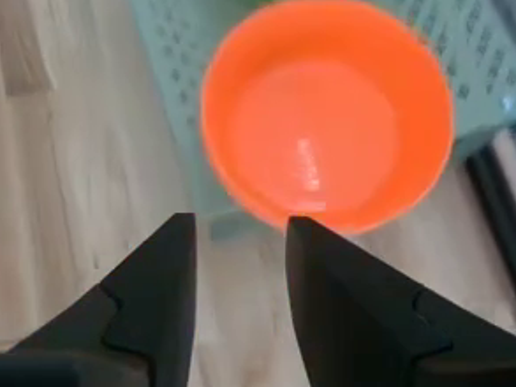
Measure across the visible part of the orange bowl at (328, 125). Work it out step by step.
Actual size ≈ 11.7 cm
Opposite edges: (201, 113), (451, 113)
Size in pixels = 451 − 201 = 250 px
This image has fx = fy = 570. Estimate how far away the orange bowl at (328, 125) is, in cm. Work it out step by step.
Distance = focal length × actual size / size in pixels = 570 × 11.7 / 250 = 26.7 cm
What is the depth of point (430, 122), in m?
0.27
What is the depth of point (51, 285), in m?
0.45
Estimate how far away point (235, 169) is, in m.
0.28
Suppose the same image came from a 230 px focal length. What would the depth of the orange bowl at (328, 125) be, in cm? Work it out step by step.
Distance = focal length × actual size / size in pixels = 230 × 11.7 / 250 = 10.8 cm
